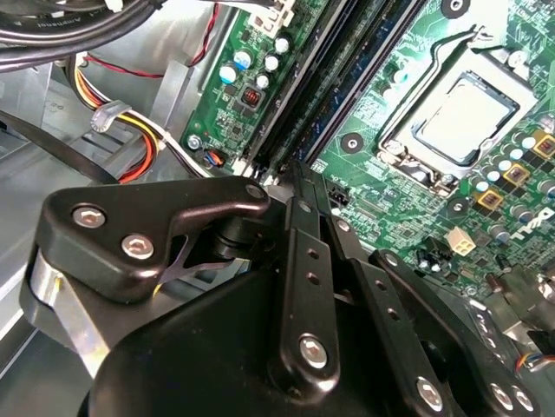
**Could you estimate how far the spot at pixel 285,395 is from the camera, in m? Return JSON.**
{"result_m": 0.061}

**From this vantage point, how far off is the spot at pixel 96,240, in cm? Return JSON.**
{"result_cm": 7.0}

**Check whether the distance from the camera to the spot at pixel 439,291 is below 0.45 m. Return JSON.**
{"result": true}

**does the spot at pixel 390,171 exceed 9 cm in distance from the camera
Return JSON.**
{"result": true}

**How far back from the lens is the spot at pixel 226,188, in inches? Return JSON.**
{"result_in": 4.4}

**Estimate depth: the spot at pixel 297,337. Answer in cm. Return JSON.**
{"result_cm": 6.6}

